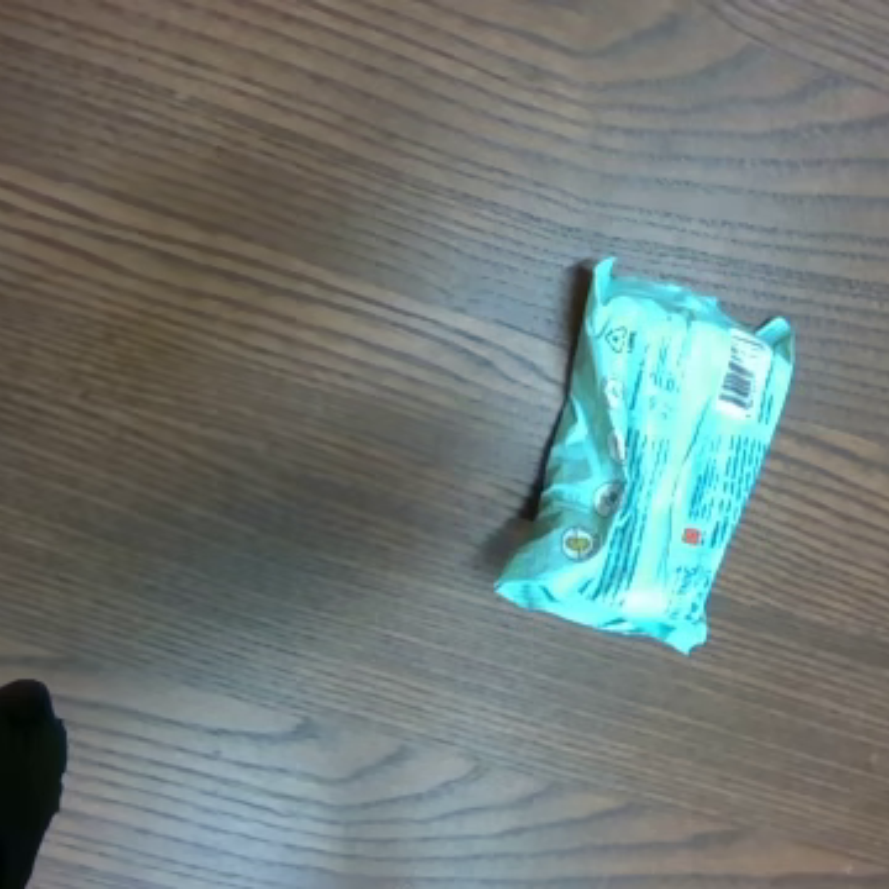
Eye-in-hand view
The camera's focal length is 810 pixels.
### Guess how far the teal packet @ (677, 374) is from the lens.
The teal packet @ (677, 374) sits about 26.9 cm away.

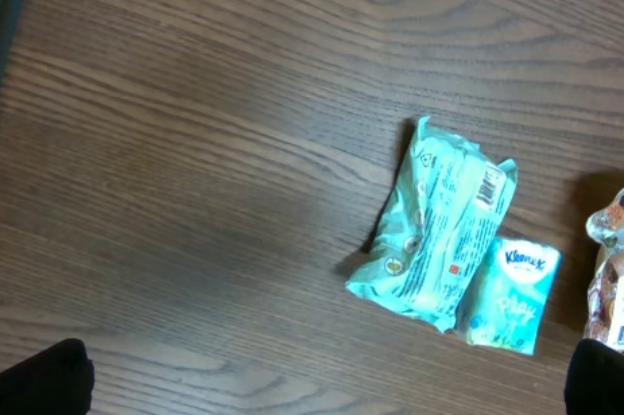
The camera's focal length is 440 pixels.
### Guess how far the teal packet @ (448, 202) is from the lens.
The teal packet @ (448, 202) sits about 27.4 cm away.

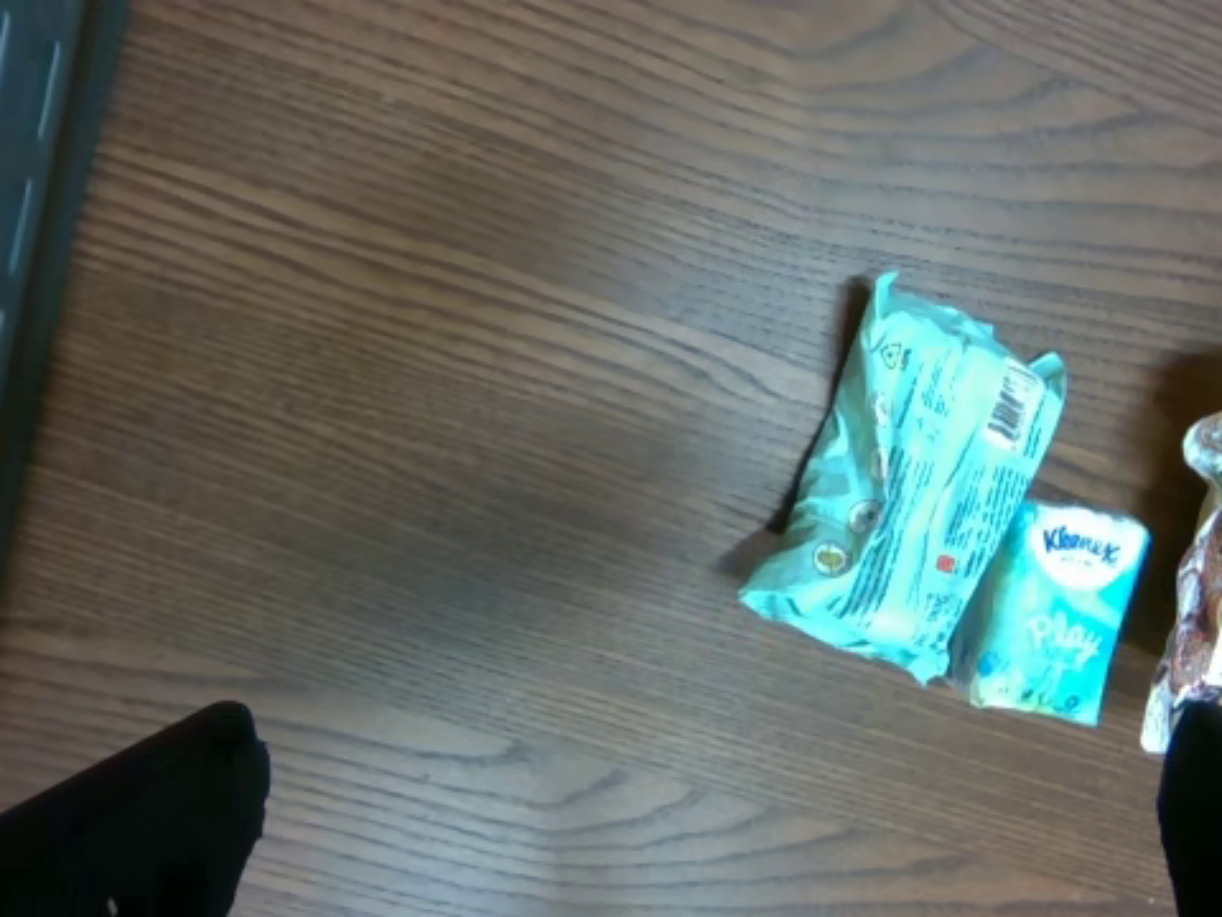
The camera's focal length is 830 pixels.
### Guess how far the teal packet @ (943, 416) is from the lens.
The teal packet @ (943, 416) sits about 27.2 cm away.

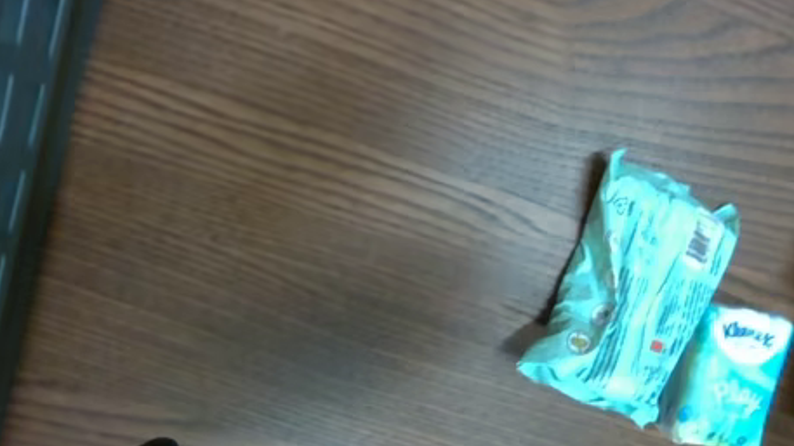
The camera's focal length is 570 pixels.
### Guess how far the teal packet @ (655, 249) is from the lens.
The teal packet @ (655, 249) sits about 27.4 cm away.

